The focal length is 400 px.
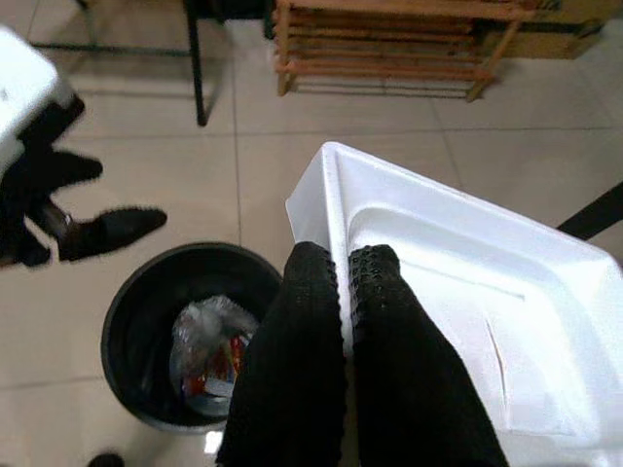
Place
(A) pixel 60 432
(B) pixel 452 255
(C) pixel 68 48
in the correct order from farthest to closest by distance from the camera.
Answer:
(C) pixel 68 48, (A) pixel 60 432, (B) pixel 452 255

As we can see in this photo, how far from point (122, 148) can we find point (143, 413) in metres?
0.619

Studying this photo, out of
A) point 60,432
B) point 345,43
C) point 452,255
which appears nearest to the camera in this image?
point 452,255

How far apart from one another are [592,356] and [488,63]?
947 millimetres

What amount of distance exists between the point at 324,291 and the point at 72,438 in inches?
29.46

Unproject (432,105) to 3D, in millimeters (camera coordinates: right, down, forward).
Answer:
(324, -324, 1036)

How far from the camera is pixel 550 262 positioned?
0.184 meters

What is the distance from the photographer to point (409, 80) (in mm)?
1075

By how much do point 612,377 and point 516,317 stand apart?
0.137 feet

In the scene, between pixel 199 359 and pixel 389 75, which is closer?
pixel 199 359

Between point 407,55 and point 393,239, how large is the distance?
3.327ft

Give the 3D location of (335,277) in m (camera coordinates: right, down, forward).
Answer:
(0.005, 0.010, 0.080)

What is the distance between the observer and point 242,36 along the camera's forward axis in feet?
3.615

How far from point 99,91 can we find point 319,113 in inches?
21.17

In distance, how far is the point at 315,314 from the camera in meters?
0.066

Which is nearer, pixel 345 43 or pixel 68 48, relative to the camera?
pixel 68 48

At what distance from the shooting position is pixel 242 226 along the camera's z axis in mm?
844

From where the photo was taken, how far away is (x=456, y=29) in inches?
41.29

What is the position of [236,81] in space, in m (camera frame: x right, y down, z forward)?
(-0.193, -0.380, 1.015)

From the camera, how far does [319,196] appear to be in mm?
109

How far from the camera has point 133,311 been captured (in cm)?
55.4

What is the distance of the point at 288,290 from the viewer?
2.84 inches
